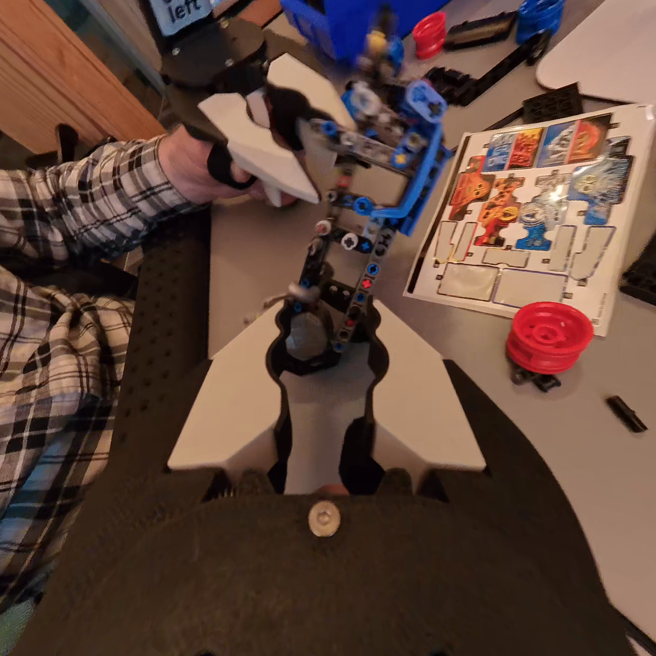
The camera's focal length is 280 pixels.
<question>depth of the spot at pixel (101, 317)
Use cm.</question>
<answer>30.6</answer>
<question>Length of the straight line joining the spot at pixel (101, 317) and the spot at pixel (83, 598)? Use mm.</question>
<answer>342</answer>
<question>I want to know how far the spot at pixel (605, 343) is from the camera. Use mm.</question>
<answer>138</answer>
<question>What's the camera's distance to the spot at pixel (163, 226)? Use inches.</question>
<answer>13.9</answer>
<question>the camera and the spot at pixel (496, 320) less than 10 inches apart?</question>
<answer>Yes</answer>
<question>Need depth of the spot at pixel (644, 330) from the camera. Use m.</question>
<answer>0.133</answer>
